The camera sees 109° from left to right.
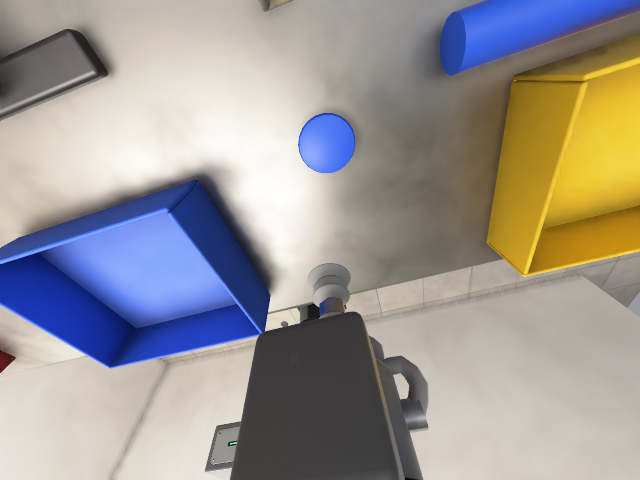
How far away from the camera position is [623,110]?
0.149 meters

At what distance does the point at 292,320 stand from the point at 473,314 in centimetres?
120.4

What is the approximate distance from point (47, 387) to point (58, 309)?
1.711 m

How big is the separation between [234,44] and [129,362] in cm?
27.4

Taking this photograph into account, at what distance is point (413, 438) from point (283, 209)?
143.6 cm

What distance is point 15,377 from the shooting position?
1.101m

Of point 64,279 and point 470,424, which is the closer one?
point 64,279

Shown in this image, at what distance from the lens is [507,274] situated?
1.478m

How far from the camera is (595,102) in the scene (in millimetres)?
145

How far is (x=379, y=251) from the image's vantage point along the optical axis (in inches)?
8.28

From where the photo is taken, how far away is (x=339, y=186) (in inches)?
6.79

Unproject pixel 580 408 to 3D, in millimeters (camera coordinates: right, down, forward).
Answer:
(1167, 755, 1032)

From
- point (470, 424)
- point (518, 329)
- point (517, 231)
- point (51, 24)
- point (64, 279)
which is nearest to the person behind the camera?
point (51, 24)

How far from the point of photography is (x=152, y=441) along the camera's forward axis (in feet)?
4.750

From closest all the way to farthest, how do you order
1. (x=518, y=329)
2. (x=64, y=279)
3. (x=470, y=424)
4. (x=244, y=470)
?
(x=244, y=470)
(x=64, y=279)
(x=470, y=424)
(x=518, y=329)

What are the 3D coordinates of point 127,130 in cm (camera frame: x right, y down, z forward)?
(-12.1, -6.9, 14.4)

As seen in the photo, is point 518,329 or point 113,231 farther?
point 518,329

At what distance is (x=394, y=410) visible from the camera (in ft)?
0.226

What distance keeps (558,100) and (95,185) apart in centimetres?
28.4

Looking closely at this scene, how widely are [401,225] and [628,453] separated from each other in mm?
1585

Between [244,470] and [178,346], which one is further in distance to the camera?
[178,346]

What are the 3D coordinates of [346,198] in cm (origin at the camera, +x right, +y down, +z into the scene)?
(2.1, -3.2, 17.8)

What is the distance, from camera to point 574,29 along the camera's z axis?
11.0 cm
